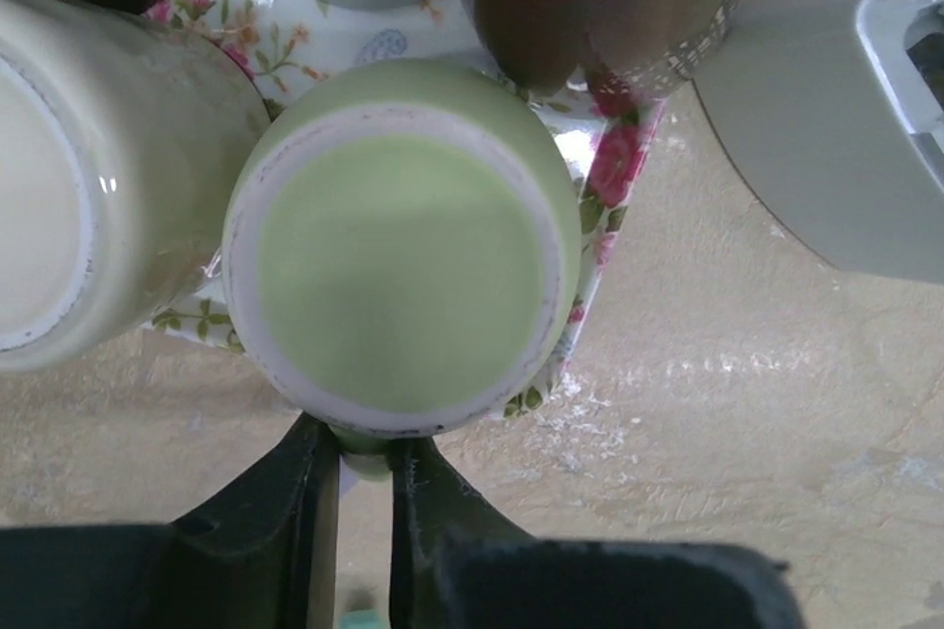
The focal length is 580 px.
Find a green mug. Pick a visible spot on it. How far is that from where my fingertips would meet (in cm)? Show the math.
Where the fingertips would meet: at (368, 406), depth ≈ 14.8 cm
Green mug: at (400, 247), depth ≈ 9.3 cm
Ahead = object depth - fingertip depth = 9.3 - 14.8 = -5.5 cm
Right of the fingertips ≈ 0.8 cm
Down from the fingertips ≈ -3.5 cm
Total distance = √(ahead² + right² + down²) = √((-5.5)² + 0.8² + (-3.5)²) = 6.6 cm
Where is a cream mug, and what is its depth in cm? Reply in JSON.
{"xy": [44, 126], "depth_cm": 11.0}
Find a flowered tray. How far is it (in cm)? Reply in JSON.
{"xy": [292, 39], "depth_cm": 18.0}
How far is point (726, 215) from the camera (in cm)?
18.5
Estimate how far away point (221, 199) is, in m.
0.149
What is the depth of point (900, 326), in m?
0.189
